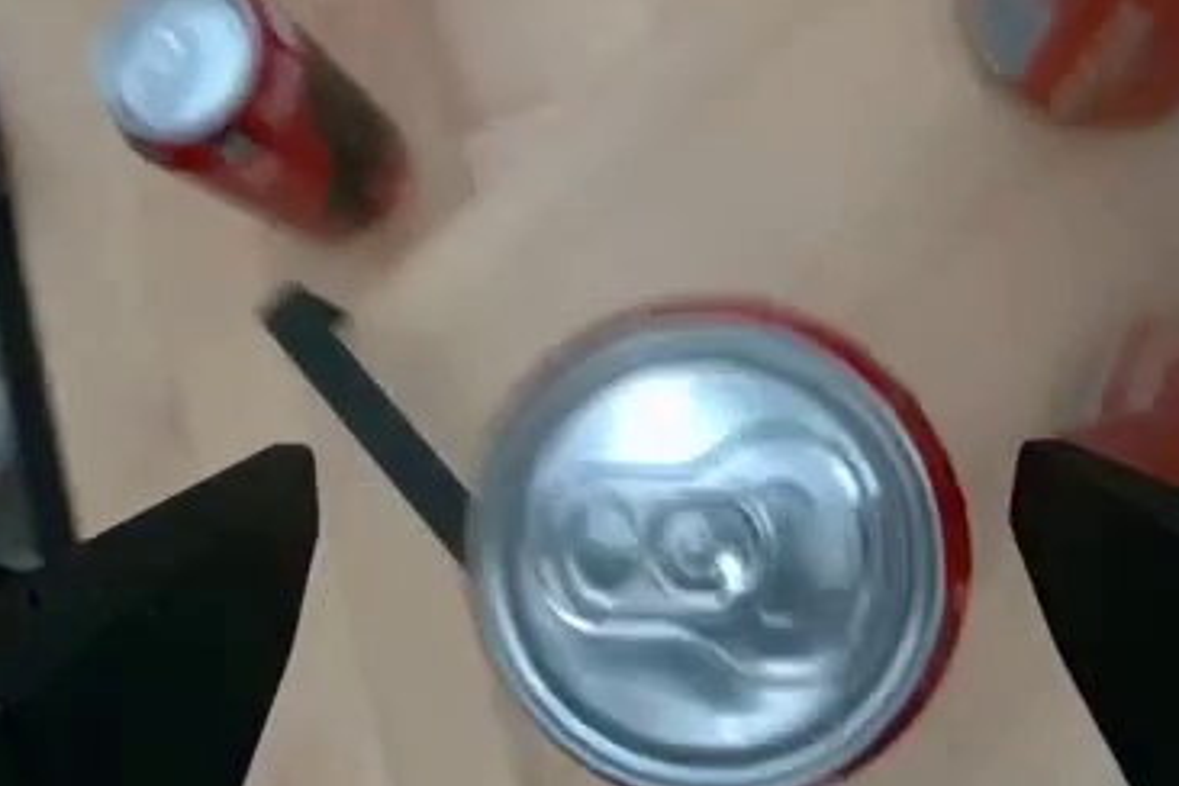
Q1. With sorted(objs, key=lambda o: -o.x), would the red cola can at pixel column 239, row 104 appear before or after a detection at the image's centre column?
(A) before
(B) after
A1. B

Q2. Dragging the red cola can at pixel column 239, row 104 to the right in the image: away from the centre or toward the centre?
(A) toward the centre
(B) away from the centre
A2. A

